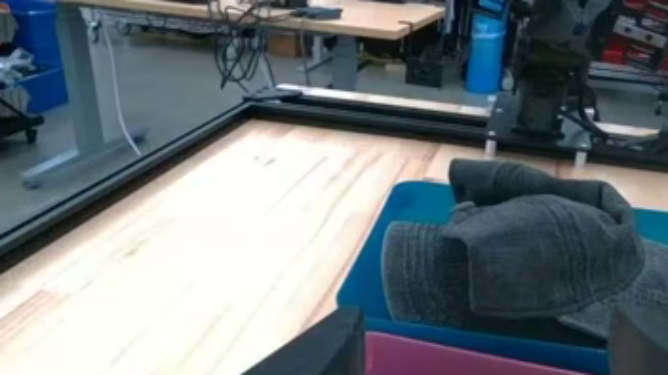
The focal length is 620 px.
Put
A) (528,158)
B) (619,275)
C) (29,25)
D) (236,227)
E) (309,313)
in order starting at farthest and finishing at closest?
(29,25) > (528,158) > (236,227) > (309,313) > (619,275)

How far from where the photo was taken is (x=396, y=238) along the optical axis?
401 mm

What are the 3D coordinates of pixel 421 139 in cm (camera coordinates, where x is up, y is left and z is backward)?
(6.4, -12.1, -83.6)

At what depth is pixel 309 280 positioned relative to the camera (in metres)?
0.498

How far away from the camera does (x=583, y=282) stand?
33.5 cm

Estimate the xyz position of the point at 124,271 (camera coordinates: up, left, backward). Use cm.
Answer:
(-6.7, 16.1, -51.2)

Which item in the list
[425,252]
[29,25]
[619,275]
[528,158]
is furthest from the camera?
[29,25]

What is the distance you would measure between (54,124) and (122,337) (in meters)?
3.802

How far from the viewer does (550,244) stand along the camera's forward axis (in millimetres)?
341

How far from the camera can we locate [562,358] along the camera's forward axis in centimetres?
32.2

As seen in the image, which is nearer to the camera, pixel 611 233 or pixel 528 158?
pixel 611 233

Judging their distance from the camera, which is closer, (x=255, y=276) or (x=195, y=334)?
(x=195, y=334)

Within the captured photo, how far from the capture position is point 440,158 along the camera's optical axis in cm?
77.3

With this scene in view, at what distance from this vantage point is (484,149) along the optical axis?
80.0cm

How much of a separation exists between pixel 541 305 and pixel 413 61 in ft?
8.848

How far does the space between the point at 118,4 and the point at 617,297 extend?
2.262 metres

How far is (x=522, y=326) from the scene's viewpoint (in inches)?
13.76

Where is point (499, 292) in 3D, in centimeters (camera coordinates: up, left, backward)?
(-6.1, -9.6, -34.6)

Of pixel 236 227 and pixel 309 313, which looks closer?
pixel 309 313

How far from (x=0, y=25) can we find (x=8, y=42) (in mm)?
128

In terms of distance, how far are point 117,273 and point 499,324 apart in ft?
1.003

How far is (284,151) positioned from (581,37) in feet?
1.273

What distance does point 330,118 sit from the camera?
2.884 feet
